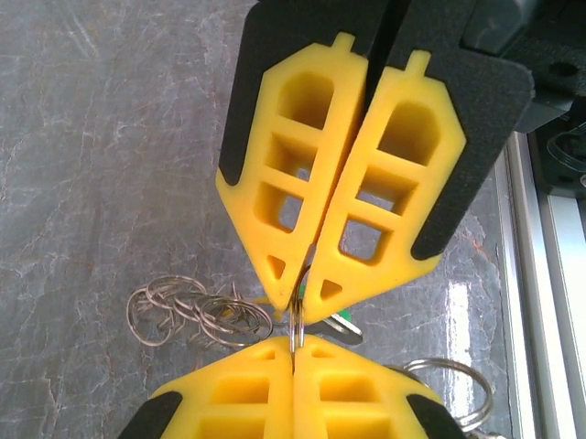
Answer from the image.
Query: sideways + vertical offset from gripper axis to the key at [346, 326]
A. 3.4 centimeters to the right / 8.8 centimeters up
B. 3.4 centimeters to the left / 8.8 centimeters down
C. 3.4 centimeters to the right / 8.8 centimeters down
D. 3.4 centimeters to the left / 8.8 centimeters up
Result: C
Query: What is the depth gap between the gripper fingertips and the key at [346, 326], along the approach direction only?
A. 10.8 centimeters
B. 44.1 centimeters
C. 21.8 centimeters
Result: A
